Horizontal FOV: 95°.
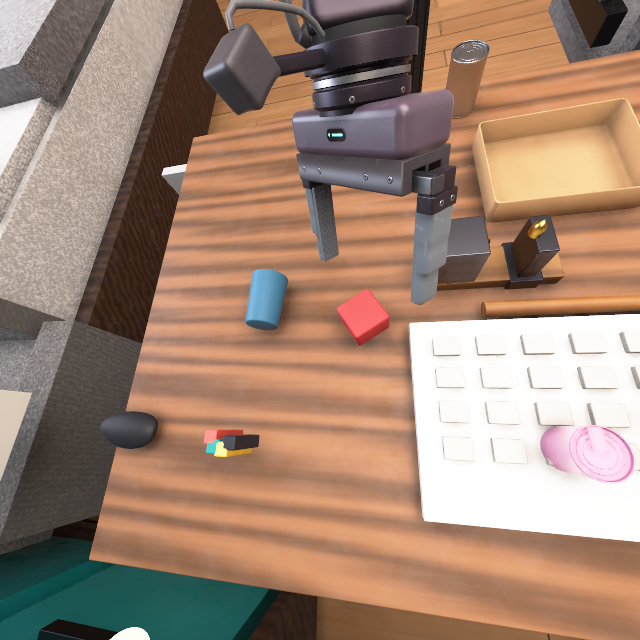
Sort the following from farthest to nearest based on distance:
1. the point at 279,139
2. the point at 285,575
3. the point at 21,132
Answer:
the point at 21,132 > the point at 279,139 > the point at 285,575

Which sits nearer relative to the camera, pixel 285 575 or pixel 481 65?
pixel 285 575

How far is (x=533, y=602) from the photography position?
33.1 centimetres

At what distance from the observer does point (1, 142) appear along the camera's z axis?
3.329ft

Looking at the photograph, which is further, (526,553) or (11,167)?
(11,167)

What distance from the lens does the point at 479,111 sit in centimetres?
58.7

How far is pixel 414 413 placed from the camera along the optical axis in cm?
42.4

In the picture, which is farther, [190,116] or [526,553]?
[190,116]

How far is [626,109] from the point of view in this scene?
469 mm

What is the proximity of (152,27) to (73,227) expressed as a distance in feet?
4.292

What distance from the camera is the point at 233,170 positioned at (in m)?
0.683

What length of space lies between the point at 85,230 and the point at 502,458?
1.517 metres

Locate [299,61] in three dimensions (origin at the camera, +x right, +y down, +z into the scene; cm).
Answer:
(-1.1, -13.5, 15.2)

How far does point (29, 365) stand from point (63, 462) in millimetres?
297

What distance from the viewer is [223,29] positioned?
2.203 meters

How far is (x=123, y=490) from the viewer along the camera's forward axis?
1.566ft

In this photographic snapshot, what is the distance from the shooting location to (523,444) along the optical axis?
1.171 feet

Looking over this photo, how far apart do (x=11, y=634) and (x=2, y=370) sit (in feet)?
2.267

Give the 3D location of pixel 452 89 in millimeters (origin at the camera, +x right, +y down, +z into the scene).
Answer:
(250, -434, 551)

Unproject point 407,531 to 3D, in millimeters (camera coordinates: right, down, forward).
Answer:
(113, 274, 378)

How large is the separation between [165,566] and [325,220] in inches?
20.84

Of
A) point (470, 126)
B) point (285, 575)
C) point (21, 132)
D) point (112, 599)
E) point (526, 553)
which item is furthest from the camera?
point (21, 132)

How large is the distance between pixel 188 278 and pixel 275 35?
2679 millimetres
